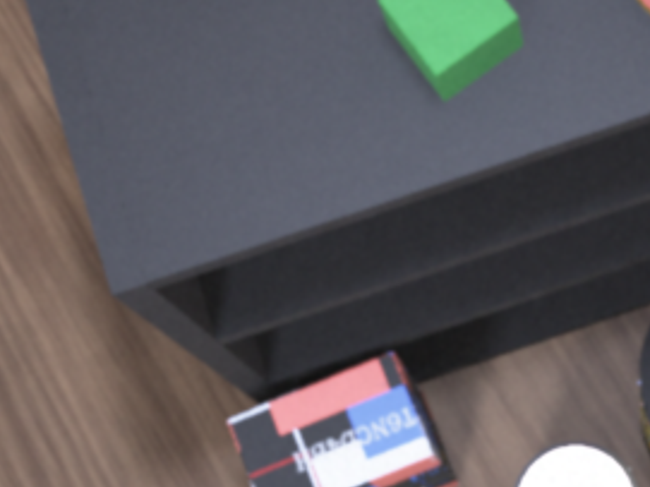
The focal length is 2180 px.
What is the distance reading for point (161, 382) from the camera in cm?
141.1

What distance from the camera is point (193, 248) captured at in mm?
932

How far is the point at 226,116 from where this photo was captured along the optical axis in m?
0.941

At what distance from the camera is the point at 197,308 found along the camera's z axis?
3.459 ft

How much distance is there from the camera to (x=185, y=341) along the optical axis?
1061mm
